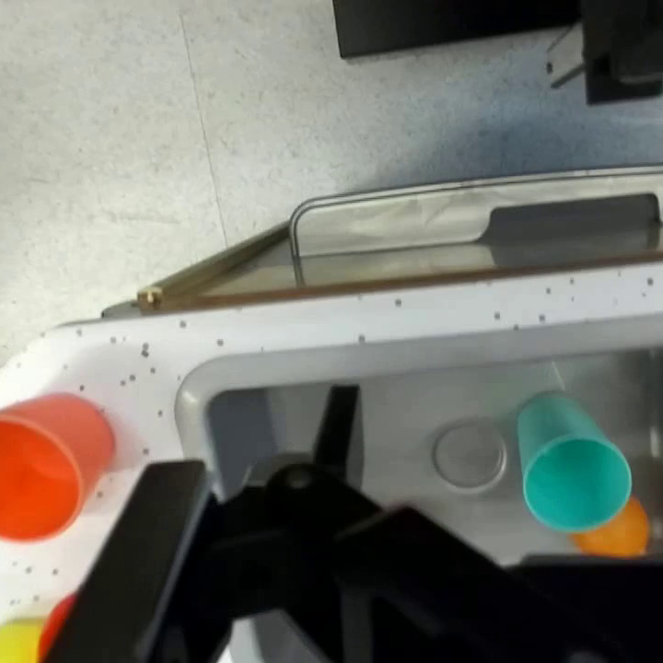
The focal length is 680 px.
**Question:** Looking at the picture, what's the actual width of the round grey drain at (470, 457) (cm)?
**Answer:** 4.3 cm.

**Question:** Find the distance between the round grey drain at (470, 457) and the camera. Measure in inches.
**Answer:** 14.7 in.

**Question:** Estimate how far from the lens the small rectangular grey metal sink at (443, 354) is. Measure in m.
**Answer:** 0.289 m.

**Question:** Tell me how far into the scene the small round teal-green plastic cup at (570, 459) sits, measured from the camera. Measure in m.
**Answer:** 0.318 m.

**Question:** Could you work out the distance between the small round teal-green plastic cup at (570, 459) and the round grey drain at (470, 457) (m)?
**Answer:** 0.071 m.

